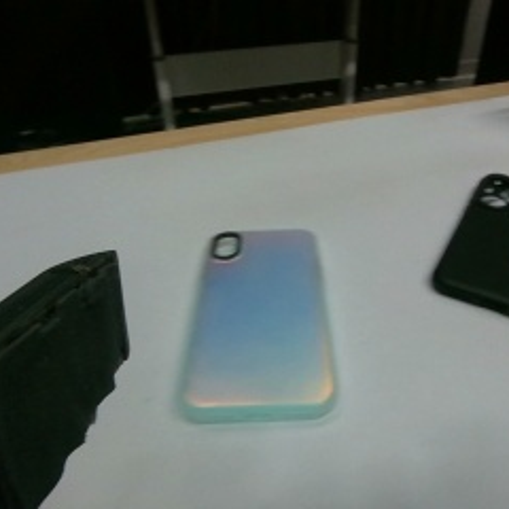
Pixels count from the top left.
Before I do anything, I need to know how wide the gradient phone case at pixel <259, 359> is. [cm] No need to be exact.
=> My estimate is 7 cm.
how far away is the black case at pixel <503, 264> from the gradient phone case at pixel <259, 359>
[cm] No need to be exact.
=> They're about 17 cm apart.
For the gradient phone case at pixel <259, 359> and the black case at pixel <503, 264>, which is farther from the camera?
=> I'd go with the black case.
